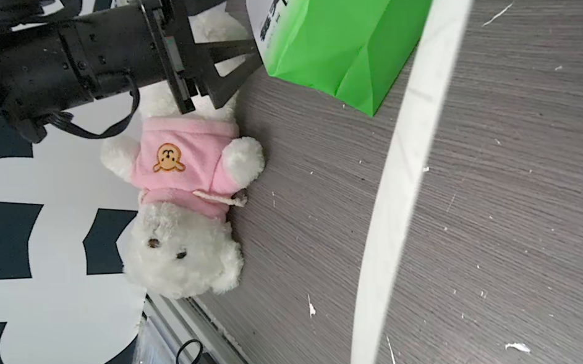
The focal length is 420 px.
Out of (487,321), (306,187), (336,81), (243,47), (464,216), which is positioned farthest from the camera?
(306,187)

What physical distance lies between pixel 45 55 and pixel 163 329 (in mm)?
464

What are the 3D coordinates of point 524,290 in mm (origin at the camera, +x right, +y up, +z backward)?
(150, -65, -245)

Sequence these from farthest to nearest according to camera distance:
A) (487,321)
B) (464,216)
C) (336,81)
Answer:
(336,81) > (464,216) > (487,321)

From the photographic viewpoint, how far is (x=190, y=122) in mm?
502

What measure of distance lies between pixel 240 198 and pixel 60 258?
30.8cm

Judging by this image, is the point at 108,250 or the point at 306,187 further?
the point at 108,250

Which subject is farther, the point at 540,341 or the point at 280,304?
the point at 280,304

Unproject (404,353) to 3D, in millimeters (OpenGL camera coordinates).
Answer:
(91, -127, -319)

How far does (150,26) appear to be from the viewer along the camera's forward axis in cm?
31.2

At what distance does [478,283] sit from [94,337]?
0.645 meters

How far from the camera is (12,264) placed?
2.081 feet

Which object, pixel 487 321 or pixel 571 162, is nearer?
pixel 571 162

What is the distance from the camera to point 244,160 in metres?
0.480

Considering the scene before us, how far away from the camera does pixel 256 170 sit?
0.494 meters

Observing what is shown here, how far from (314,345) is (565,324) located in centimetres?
24.0

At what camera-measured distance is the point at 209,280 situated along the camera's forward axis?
1.699ft

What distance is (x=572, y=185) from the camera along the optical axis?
22.7 cm

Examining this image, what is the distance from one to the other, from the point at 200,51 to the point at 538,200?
26.7 centimetres

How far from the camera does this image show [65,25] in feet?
1.046

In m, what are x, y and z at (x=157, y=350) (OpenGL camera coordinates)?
(-0.196, -0.239, -0.681)

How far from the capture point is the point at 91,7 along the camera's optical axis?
1.955 feet
